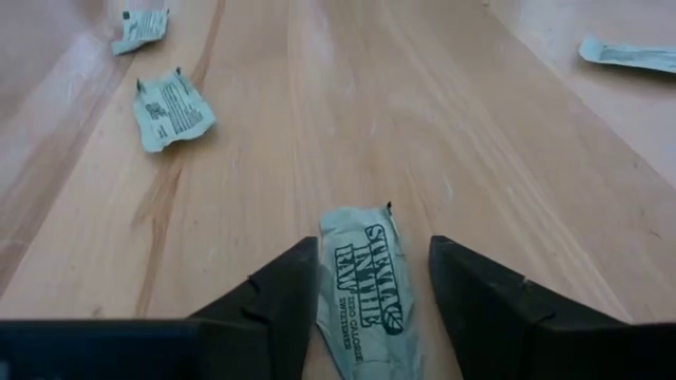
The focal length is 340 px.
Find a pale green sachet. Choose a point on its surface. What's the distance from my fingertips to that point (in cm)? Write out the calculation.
Where the fingertips would meet: at (372, 250), depth ~ 10.9 cm
Pale green sachet: at (172, 111), depth ~ 17.0 cm
Forward = object depth - fingertip depth = 17.0 - 10.9 = 6.1 cm
Right of the fingertips ~ -9.4 cm
Down from the fingertips ~ -5.9 cm
Total distance = sqrt(forward**2 + right**2 + down**2) = sqrt(6.1**2 + (-9.4)**2 + (-5.9)**2) = 12.7 cm
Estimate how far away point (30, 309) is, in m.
0.114
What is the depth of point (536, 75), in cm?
16.8
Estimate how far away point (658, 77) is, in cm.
15.7
